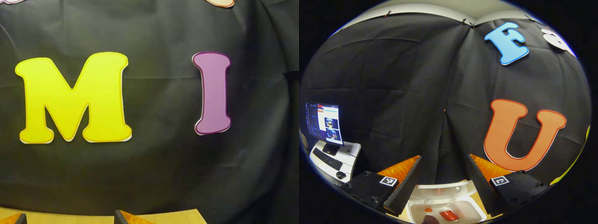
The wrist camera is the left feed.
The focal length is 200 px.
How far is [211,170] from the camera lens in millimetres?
699

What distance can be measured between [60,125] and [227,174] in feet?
2.243

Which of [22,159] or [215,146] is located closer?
[22,159]

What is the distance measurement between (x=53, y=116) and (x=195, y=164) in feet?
1.716

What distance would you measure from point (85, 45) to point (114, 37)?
0.096 m

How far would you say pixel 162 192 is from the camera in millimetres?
667

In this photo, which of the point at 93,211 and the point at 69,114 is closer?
the point at 69,114

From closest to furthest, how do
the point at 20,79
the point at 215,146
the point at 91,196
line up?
the point at 20,79 → the point at 91,196 → the point at 215,146

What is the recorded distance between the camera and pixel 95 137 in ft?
1.864

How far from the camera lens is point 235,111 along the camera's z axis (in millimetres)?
692

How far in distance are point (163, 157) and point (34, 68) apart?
52.9 cm

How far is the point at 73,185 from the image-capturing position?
57.6cm

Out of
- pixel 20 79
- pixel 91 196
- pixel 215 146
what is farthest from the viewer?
pixel 215 146

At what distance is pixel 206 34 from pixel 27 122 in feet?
2.416

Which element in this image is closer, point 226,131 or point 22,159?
point 22,159

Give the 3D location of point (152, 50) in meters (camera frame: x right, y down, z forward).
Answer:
(0.024, -0.224, 0.613)

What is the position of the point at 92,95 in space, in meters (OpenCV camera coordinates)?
(-0.169, -0.057, 0.560)

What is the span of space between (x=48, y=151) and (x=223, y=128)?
2.013ft

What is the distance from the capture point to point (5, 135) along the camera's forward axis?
19.79 inches

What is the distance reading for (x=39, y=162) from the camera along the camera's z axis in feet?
1.758

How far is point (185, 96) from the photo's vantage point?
2.060 ft

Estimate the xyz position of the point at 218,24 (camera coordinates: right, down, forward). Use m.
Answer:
(0.325, -0.395, 0.693)

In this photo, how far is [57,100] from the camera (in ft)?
1.760
